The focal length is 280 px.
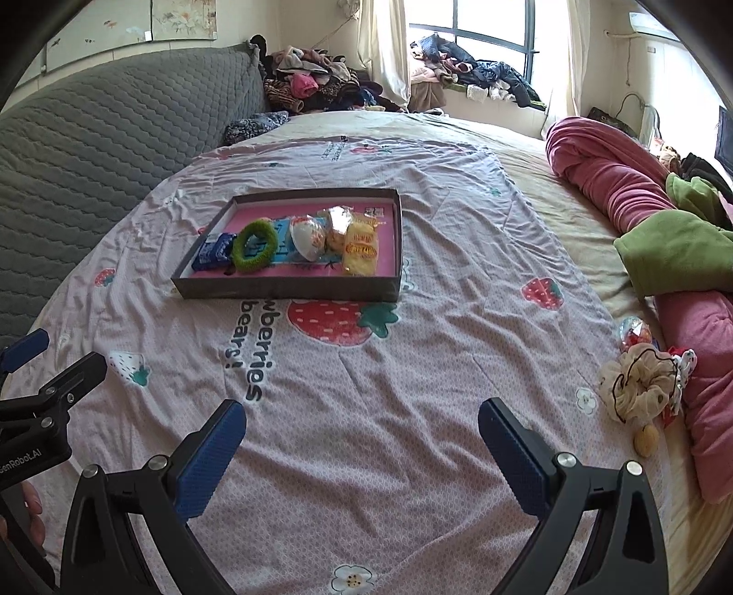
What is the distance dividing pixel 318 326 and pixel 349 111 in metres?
1.408

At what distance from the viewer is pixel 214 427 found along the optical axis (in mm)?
83

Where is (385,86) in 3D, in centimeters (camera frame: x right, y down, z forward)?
(15.3, -172.3, 154.0)

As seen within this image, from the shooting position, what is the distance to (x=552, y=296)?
290 millimetres

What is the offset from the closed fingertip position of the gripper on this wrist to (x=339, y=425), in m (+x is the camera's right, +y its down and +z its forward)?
(-0.020, 0.041, 0.068)

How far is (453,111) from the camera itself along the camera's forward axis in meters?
1.854

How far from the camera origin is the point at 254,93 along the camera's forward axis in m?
1.023

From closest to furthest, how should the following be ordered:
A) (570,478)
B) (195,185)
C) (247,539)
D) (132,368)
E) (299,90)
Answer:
(570,478)
(247,539)
(132,368)
(195,185)
(299,90)

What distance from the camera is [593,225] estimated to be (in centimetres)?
43.7

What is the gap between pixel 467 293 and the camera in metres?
0.293

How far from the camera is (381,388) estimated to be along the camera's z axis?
220mm

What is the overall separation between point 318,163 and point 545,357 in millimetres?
577

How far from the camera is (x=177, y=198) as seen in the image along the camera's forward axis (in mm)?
502

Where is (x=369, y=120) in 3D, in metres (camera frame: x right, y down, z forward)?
(0.023, -0.872, 1.003)

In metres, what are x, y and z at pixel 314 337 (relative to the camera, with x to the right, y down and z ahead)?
(-0.047, 0.016, 0.264)

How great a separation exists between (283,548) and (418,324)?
225 mm

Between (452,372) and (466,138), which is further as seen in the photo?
(466,138)

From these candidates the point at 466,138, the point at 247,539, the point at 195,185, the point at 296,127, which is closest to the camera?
the point at 247,539

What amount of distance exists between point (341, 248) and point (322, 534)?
29.6cm

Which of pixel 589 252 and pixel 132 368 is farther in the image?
pixel 589 252

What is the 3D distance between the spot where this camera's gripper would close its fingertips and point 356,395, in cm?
8.9

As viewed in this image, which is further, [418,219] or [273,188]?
[273,188]

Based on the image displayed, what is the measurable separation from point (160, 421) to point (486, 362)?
0.302 m

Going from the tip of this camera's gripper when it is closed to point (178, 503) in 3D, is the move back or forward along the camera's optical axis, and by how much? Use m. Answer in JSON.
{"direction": "back", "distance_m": 0.078}

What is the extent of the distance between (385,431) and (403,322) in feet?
0.372

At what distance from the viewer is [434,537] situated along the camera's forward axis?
0.469 ft

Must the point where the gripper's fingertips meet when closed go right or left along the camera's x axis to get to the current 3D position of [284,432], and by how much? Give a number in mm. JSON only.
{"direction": "left", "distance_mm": 61}
